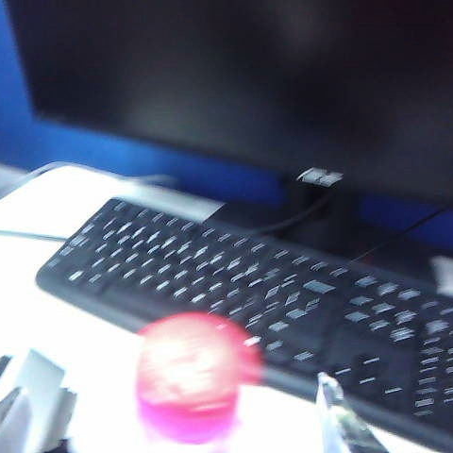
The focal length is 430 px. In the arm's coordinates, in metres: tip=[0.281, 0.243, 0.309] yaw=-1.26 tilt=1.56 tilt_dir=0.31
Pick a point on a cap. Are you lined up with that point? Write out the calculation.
Cap: pixel (190, 377)
Going straight down, the gripper lands at: (175, 426)
Gap right in the image ≈ 0.003 m
Gap up in the image ≈ 0.010 m
Image right, in the arm's axes = (cos(yaw), sin(yaw)) = (cos(-1.26), sin(-1.26)) = (0.306, -0.952)
Image up, in the arm's axes = (-sin(yaw), cos(yaw)) = (0.952, 0.306)
Move = gap right · image right + gap up · image up = 0.003 · (0.306, -0.952) + 0.010 · (0.952, 0.306) = (0.010, 0.000) m
Target = tip + move = (0.281, 0.243) + (0.010, 0.000) = (0.291, 0.243) m
Distance to move = √(0.010² + 0.000²) = 0.010 m
Lined up (within 0.02 m)? 0.010 < 0.02, so yes
